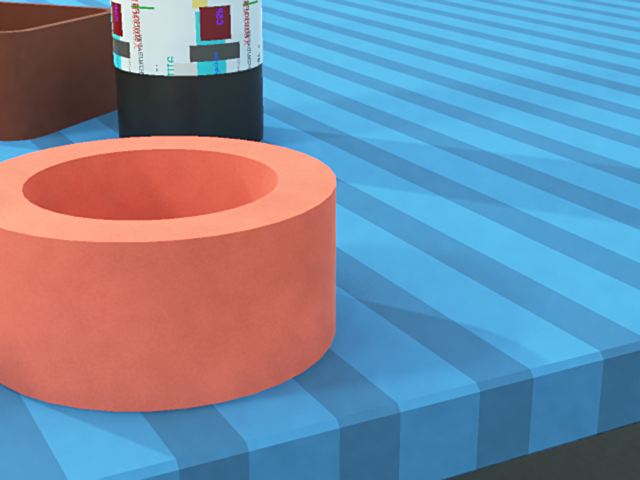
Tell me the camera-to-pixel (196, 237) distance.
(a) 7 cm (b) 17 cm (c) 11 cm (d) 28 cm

(d) 28 cm

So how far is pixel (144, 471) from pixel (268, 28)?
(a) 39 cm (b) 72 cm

(b) 72 cm

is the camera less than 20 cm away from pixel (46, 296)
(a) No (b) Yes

(a) No

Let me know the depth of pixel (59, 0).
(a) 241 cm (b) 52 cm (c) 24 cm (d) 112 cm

(d) 112 cm

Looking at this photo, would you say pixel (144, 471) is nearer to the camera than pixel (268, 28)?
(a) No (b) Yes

(b) Yes

